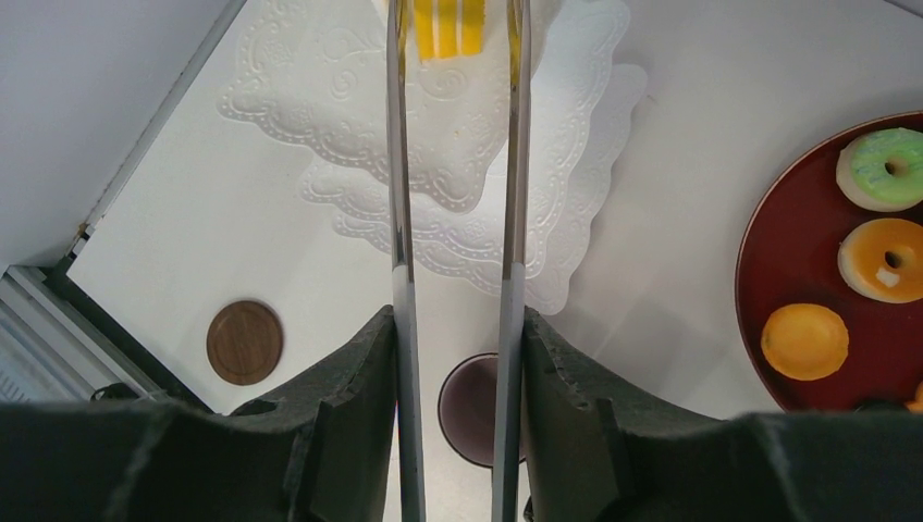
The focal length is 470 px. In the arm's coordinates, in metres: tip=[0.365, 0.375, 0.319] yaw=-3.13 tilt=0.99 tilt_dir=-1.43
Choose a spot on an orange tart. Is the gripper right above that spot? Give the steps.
Orange tart: at (804, 340)
Where the gripper would land: (526, 304)
Offset right in the image ≈ 0.229 m
Offset up in the image ≈ -0.029 m
Image right, in the arm's axes = (cos(yaw), sin(yaw)) = (cos(-3.13), sin(-3.13)) = (-1.000, -0.012)
Image up, in the arm's axes = (-sin(yaw), cos(yaw)) = (0.012, -1.000)
Move = offset right × image right + offset up × image up = 0.229 × (-1.000, -0.012) + (-0.029) × (0.012, -1.000) = (-0.229, 0.026) m
Goal = tip + move = (0.365, 0.375) + (-0.229, 0.026) = (0.136, 0.401) m
Length of the move = √((-0.229)² + 0.026²) = 0.230 m
Lined up (within 0.02 m)? 0.230 ≥ 0.02, so no
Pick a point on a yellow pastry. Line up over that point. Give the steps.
Yellow pastry: at (448, 26)
Where the gripper would land: (526, 304)
Offset right in the image ≈ -0.015 m
Offset up in the image ≈ 0.124 m
Image right, in the arm's axes = (cos(yaw), sin(yaw)) = (cos(-3.13), sin(-3.13)) = (-1.000, -0.012)
Image up, in the arm's axes = (-sin(yaw), cos(yaw)) = (0.012, -1.000)
Move = offset right × image right + offset up × image up = -0.015 × (-1.000, -0.012) + 0.124 × (0.012, -1.000) = (0.016, -0.124) m
Goal = tip + move = (0.365, 0.375) + (0.016, -0.124) = (0.381, 0.251) m
Length of the move = √(0.016² + (-0.124)²) = 0.125 m
Lined up before moving (within 0.02 m)? 0.125 ≥ 0.02, so no
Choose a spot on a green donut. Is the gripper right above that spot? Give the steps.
Green donut: at (884, 168)
Where the gripper would land: (526, 304)
Offset right in the image ≈ 0.293 m
Offset up in the image ≈ 0.112 m
Image right, in the arm's axes = (cos(yaw), sin(yaw)) = (cos(-3.13), sin(-3.13)) = (-1.000, -0.012)
Image up, in the arm's axes = (-sin(yaw), cos(yaw)) = (0.012, -1.000)
Move = offset right × image right + offset up × image up = 0.293 × (-1.000, -0.012) + 0.112 × (0.012, -1.000) = (-0.292, -0.116) m
Goal = tip + move = (0.365, 0.375) + (-0.292, -0.116) = (0.073, 0.259) m
Length of the move = √((-0.292)² + (-0.116)²) = 0.314 m
Lined up (within 0.02 m)? 0.314 ≥ 0.02, so no
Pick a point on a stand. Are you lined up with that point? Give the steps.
Stand: at (328, 98)
Where the gripper would land: (526, 304)
Offset right in the image ≈ -0.079 m
Offset up in the image ≈ 0.104 m
Image right, in the arm's axes = (cos(yaw), sin(yaw)) = (cos(-3.13), sin(-3.13)) = (-1.000, -0.012)
Image up, in the arm's axes = (-sin(yaw), cos(yaw)) = (0.012, -1.000)
Move = offset right × image right + offset up × image up = -0.079 × (-1.000, -0.012) + 0.104 × (0.012, -1.000) = (0.080, -0.103) m
Goal = tip + move = (0.365, 0.375) + (0.080, -0.103) = (0.445, 0.272) m
Length of the move = √(0.080² + (-0.103)²) = 0.130 m
Lined up (within 0.02 m)? 0.130 ≥ 0.02, so no
